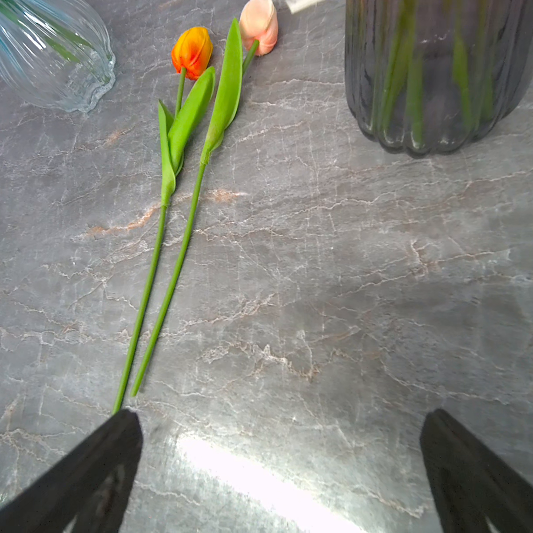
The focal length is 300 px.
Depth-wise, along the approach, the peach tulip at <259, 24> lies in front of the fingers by 0.25 m.
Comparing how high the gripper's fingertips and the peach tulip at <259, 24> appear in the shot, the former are lower.
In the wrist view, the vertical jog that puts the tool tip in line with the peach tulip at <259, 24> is 0.14 m up.
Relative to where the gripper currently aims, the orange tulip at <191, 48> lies 0.08 m to the left and 0.13 m up.
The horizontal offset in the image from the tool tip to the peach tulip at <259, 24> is 0.02 m to the left.
